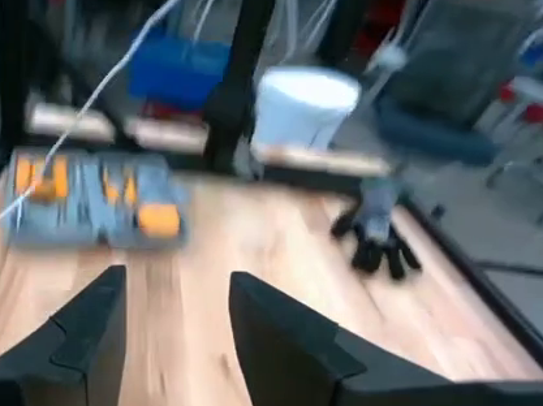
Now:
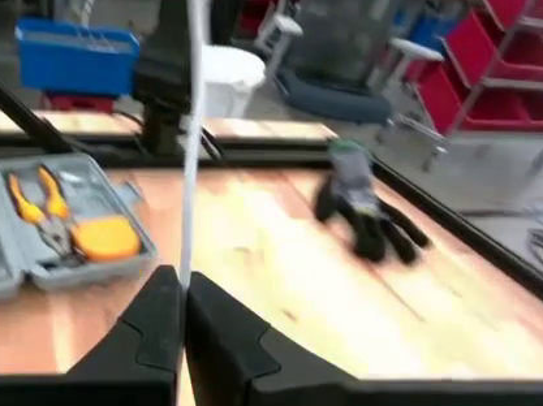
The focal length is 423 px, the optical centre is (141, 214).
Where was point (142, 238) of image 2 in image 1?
[183, 224]
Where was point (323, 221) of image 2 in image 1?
[337, 236]
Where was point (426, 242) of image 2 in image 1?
[419, 268]
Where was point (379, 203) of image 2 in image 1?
[390, 230]
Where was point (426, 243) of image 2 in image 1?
[419, 269]
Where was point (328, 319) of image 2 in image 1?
[306, 303]
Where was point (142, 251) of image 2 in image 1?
[181, 233]
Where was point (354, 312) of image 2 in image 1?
[330, 303]
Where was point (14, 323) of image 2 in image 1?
[89, 259]
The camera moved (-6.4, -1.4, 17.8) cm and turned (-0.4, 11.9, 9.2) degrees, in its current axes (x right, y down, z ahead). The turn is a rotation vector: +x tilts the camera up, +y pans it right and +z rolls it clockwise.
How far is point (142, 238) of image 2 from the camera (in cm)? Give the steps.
Match in image 1: (183, 224)
Lens distortion: small
Without the rotation = (183, 224) rotated by (0.4, -11.9, -9.2) degrees = (96, 221)
Disparity in x = 96 - 142 = -46 px
Pixels from centre = 96 - 141 = -45 px
Depth = (focal length · move right - pixels from centre · move ahead) / disparity = (423 · (-6.4) - (-45) · 17.8) / (-46) = (-2707.2 - (-801)) / (-46) = -1906.2 / (-46) = 41.4 cm
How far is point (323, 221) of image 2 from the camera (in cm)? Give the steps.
Match in image 1: (337, 236)
Lens distortion: small
Without the rotation = (337, 236) rotated by (0.4, -11.9, -9.2) degrees = (239, 209)
Disparity in x = 239 - 323 = -84 px
Pixels from centre = 239 - 141 = 98 px
Depth = (focal length · move right - pixels from centre · move ahead) / disparity = (423 · (-6.4) - 98 · 17.8) / (-84) = (-2707.2 - 1744.4) / (-84) = -4451.6 / (-84) = 53.0 cm
